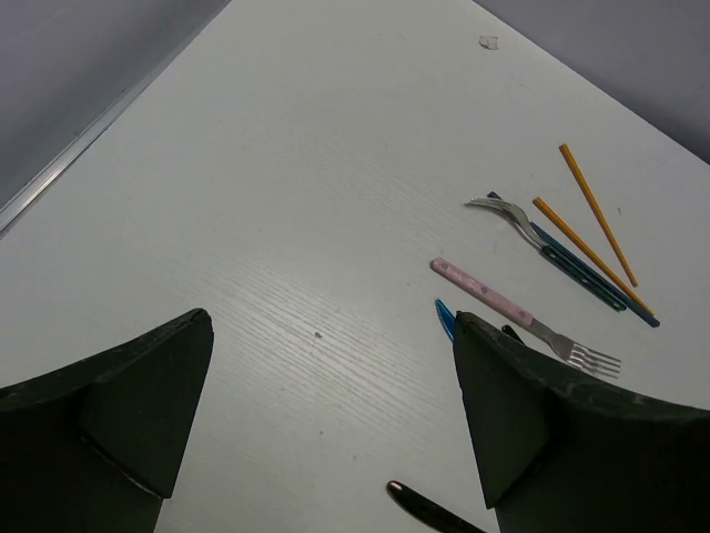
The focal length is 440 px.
* **point (263, 317) depth from viewpoint:** 368mm
* **true distance point (616, 300) to point (296, 200):** 363mm
* **camera-to-point (305, 161) distance:** 423mm
* **closer one (point (101, 423), point (616, 300)):** point (101, 423)
* **point-to-point distance point (101, 423)–point (263, 317):** 284mm
* **point (614, 217) vs point (344, 491) farther:** point (614, 217)
* **3D dist point (305, 161) to point (344, 491):** 295mm
* **point (296, 200) distance to camera:** 408mm
